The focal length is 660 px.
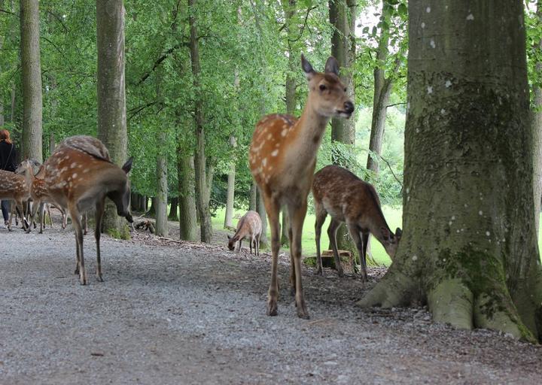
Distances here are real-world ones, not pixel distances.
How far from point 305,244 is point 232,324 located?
1024 inches

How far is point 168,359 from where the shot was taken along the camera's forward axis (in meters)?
4.47

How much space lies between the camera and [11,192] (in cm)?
1472

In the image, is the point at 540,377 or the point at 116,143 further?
the point at 116,143

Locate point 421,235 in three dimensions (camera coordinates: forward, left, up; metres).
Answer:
(6.05, -1.39, -0.40)

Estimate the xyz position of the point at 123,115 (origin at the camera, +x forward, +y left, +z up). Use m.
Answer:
(12.57, 2.82, 1.48)

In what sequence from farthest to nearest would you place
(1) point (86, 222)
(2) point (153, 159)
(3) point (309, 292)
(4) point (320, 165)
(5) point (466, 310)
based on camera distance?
(2) point (153, 159)
(4) point (320, 165)
(1) point (86, 222)
(3) point (309, 292)
(5) point (466, 310)

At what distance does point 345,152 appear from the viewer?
14266 mm

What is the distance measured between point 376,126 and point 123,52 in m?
8.33

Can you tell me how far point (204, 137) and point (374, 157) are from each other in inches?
188

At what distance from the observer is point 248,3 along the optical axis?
17.8 metres

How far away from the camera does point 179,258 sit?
31.8 feet

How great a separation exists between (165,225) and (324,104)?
1838 centimetres

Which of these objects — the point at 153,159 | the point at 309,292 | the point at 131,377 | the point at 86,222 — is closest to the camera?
the point at 131,377

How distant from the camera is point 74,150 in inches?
307

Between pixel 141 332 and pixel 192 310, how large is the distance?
79 centimetres

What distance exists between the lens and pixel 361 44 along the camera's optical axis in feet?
55.1

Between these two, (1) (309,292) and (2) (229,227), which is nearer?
(1) (309,292)

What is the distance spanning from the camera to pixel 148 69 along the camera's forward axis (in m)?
17.7

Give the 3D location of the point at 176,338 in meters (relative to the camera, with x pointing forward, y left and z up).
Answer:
(4.95, 0.71, -1.10)

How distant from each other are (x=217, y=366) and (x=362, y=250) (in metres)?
5.42

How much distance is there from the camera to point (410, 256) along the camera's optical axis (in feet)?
20.2

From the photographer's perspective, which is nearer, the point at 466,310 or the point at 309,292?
the point at 466,310
